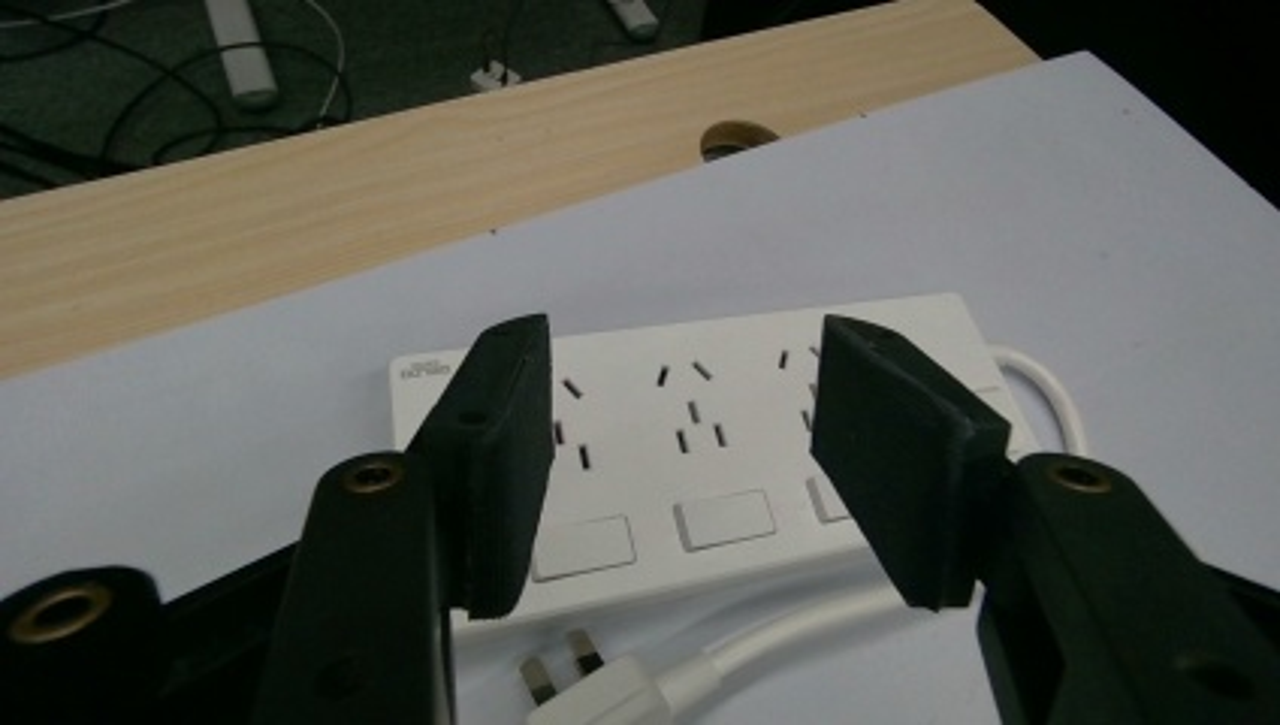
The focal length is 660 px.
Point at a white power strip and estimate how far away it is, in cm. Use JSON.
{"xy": [689, 505], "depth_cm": 19.4}
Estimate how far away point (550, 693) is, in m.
0.182
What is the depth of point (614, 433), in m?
0.204
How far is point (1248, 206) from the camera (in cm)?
35.4
